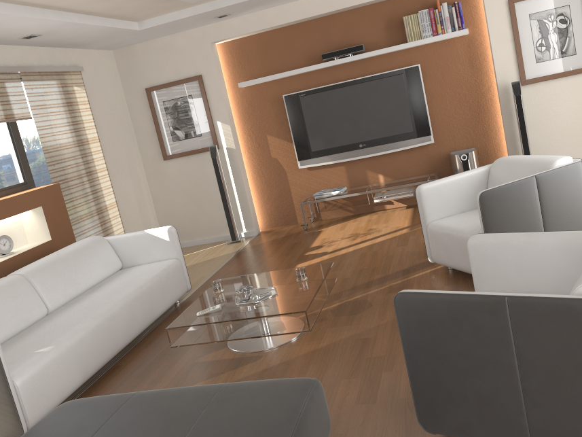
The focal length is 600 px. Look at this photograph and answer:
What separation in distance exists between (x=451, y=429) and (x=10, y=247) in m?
4.11

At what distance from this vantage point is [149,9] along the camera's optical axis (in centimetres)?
568

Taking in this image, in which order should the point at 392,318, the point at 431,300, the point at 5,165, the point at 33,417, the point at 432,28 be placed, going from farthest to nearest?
the point at 432,28
the point at 5,165
the point at 392,318
the point at 33,417
the point at 431,300

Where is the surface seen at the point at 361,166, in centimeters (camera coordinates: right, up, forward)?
(83, 61, 704)

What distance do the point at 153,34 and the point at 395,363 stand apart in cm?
489

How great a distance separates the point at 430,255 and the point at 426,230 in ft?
0.66

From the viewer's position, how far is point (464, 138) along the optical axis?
6684 mm

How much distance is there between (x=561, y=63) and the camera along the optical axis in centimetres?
603

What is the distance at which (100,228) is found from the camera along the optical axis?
6361 millimetres

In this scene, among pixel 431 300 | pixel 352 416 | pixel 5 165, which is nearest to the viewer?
pixel 431 300

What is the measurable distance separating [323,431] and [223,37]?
531 cm

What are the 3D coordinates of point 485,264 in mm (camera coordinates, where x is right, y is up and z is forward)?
(927, -216, 2856)

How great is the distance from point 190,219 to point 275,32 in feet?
8.09

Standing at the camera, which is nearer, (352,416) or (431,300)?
(431,300)

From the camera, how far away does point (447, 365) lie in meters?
2.30

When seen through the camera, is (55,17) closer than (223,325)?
No

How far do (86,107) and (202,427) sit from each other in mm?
4948

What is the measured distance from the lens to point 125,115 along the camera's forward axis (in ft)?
23.7

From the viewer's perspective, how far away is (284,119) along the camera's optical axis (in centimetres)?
713

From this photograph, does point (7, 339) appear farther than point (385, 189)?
No

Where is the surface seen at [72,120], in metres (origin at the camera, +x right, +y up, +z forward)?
(-2.24, 1.00, 6.18)

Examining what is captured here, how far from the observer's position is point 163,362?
157 inches

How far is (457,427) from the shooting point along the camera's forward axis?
236 cm
